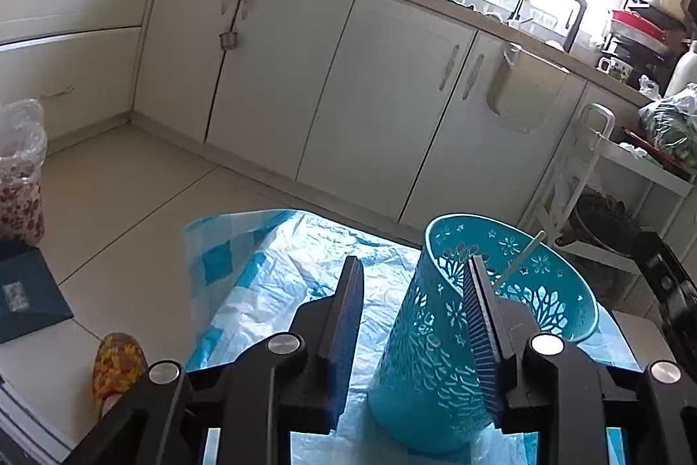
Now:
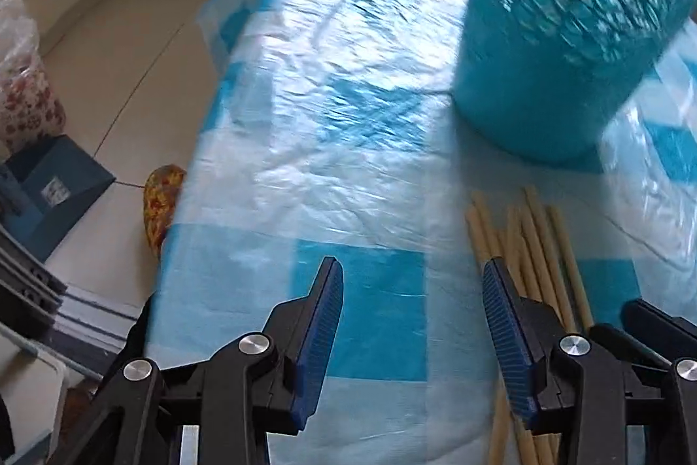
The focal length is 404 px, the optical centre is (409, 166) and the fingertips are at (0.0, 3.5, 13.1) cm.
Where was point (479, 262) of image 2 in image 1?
out of view
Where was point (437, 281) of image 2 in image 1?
out of view
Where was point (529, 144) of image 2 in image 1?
[415, 441]
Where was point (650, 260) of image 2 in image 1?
out of view
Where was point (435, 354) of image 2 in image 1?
out of view
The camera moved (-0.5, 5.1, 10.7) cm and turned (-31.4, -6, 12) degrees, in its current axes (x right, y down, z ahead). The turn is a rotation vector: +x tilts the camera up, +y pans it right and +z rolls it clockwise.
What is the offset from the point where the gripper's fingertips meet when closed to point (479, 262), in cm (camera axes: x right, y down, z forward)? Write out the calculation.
Match in image 1: out of view, so can't triangulate
Estimated depth ≈ 17.0 cm
Right of the camera ≈ 3.1 cm
Down from the camera ≈ 4.2 cm
From the fingertips = (right, down, depth) − fingertips = (3.1, 4.2, 17.0) − (0.0, 3.5, 13.1) = (3.1, 0.7, 3.9) cm
Is that point where the fingertips would close? no
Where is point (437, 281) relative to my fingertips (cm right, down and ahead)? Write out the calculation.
Match in image 1: out of view, so can't triangulate
Estimated depth ≈ 16.2 cm
Right of the camera ≈ 1.1 cm
Down from the camera ≈ 4.8 cm
From the fingertips = (right, down, depth) − fingertips = (1.1, 4.8, 16.2) − (0.0, 3.5, 13.1) = (1.1, 1.3, 3.1) cm
Is that point where the fingertips would close? no
